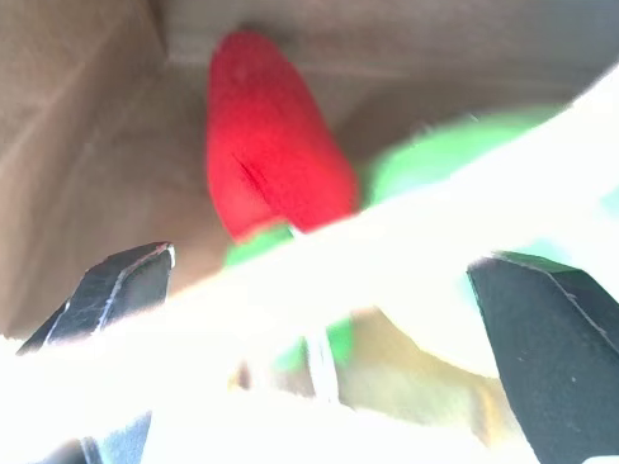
The camera is separated from the spot at 88,373 by 2.7 in.
The distance separating the spot at 606,460 and the spot at 126,311 is roughly 2.8 in.
The straight-line distance between the spot at 579,278 and the spot at 88,373 is 3.0 in.
Along the camera's viewing axis, the spot at 543,411 is 3.3 in out.
Along the camera's viewing axis, the spot at 126,311 is 3.0 in out.
A string stretched from the spot at 72,380 to the spot at 543,411 would measure 2.9 in.
Looking through the camera, the spot at 548,273 is about 3.2 in away.
